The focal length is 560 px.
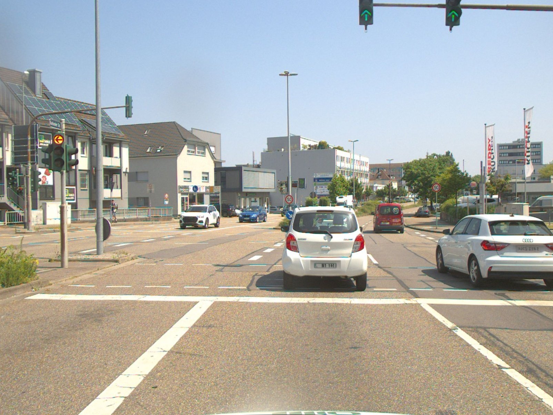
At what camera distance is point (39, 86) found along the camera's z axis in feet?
168

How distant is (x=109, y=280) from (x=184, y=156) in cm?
6262

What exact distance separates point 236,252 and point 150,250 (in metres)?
2.95

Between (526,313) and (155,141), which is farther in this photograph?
(155,141)

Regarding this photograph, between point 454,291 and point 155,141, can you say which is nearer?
point 454,291

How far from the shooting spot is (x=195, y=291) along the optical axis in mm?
10362

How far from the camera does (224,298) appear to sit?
942 cm

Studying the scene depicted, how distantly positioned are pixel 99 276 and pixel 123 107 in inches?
807

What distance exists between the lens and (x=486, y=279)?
411 inches

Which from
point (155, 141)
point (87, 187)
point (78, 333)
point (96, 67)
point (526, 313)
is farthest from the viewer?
point (155, 141)

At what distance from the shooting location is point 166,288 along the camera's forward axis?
10.6 m

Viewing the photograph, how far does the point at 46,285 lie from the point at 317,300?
528 cm

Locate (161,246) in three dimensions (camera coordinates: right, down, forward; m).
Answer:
(-4.33, 1.40, 21.04)

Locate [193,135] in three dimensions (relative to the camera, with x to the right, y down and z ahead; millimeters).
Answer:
(-11569, -9586, 78179)

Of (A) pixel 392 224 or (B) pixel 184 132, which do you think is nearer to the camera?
(A) pixel 392 224

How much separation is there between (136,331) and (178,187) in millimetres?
65945

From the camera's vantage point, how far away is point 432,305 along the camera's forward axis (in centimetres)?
877

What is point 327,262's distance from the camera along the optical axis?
9956 millimetres

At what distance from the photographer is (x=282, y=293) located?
10.1 m

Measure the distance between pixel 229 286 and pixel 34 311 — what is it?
3631mm

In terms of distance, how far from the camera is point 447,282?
1172 centimetres

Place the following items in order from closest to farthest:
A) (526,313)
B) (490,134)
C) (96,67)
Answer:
(526,313), (96,67), (490,134)

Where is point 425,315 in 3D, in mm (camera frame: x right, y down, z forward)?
(2162, 1496, 8060)
